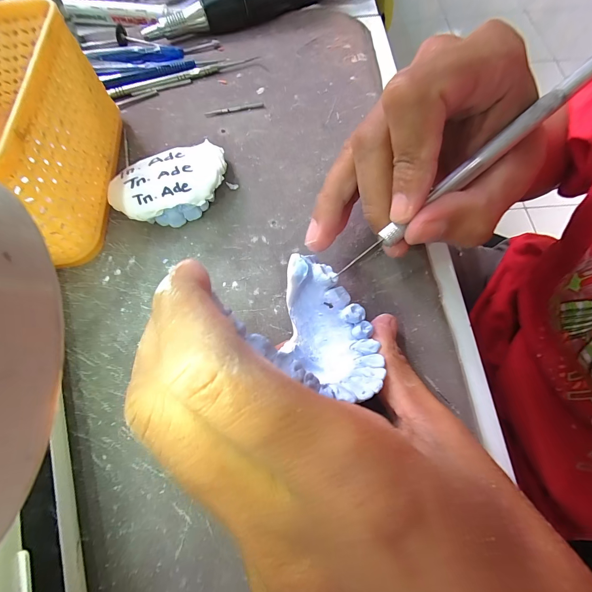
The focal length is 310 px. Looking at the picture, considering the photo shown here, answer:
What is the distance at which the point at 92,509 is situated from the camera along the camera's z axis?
0.411 feet

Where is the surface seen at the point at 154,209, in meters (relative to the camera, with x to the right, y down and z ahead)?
(-0.075, -0.045, 0.161)

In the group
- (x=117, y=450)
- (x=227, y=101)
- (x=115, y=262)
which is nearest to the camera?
(x=117, y=450)

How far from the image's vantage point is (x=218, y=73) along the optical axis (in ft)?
0.749

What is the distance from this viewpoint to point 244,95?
220 millimetres

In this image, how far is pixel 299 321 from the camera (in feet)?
0.457

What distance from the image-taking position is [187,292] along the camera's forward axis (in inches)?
2.95

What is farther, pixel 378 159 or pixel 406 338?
pixel 406 338

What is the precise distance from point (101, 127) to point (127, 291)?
0.345 ft

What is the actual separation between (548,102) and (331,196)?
0.090 meters

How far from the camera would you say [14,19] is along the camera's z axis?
0.542ft

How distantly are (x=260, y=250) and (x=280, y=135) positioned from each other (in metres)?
0.088

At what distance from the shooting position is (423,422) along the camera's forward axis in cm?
10.2

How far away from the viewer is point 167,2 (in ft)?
0.917

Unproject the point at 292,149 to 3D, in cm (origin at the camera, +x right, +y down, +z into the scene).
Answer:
(-0.2, -9.5, 19.7)

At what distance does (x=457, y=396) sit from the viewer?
13.5 cm

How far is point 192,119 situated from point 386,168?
0.158 meters

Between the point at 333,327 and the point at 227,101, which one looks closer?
the point at 333,327

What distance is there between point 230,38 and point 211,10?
21 mm

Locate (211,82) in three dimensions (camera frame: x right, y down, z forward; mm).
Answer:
(-63, -159, 226)

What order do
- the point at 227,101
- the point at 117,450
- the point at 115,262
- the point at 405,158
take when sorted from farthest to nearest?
the point at 227,101 > the point at 115,262 > the point at 117,450 > the point at 405,158

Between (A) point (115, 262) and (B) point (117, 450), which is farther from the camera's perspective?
(A) point (115, 262)

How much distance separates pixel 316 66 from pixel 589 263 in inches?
10.25
